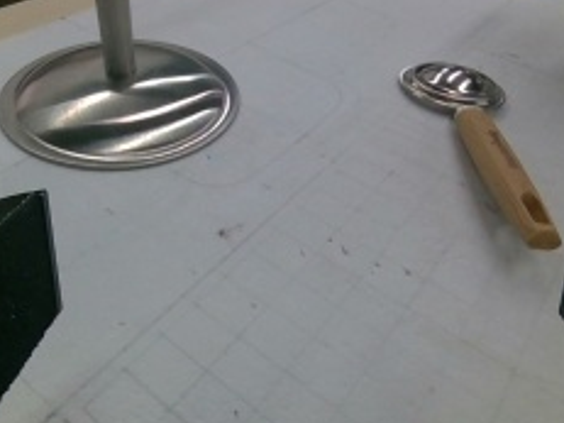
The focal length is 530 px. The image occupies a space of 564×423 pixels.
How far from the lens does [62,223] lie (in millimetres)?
253

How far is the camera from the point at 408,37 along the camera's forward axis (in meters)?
0.438

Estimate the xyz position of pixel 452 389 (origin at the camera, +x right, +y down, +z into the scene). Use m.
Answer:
(0.067, 0.070, 0.215)

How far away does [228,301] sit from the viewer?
232 mm

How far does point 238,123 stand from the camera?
327 millimetres

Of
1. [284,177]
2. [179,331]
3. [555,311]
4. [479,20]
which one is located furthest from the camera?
[479,20]

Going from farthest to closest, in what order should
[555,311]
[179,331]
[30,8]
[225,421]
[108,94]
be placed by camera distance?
[30,8] → [108,94] → [555,311] → [179,331] → [225,421]

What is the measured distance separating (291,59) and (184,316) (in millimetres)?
235

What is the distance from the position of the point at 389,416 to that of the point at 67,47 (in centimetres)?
32.4

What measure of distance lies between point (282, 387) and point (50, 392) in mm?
86

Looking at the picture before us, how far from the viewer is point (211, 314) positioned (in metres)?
0.226

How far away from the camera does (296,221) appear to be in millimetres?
271

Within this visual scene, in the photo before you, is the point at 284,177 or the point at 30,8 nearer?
the point at 284,177

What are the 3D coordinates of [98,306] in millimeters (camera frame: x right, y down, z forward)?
(-77, 40, 222)

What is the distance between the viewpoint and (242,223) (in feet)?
0.873

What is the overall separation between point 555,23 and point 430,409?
42.7cm

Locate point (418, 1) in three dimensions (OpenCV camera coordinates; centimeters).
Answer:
(12.9, -20.0, 49.9)

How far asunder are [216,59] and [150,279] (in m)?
0.202

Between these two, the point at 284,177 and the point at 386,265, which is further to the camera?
the point at 284,177

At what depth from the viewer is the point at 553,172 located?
1.068 ft

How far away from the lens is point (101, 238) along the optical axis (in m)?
0.249

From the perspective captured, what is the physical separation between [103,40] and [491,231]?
240 mm

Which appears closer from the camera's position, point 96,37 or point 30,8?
point 96,37
